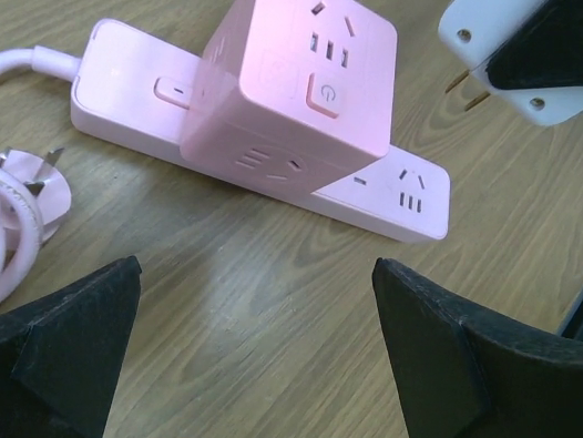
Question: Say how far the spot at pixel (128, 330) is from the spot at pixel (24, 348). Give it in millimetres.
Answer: 58 millimetres.

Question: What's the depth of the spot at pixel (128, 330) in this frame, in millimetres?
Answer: 138 millimetres.

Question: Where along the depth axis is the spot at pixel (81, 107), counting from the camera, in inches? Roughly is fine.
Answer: 6 inches.

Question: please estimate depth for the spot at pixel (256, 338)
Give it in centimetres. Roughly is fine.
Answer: 22 centimetres.

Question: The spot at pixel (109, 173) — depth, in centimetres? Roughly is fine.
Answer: 19 centimetres.

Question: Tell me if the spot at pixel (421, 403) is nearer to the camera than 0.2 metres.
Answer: Yes.

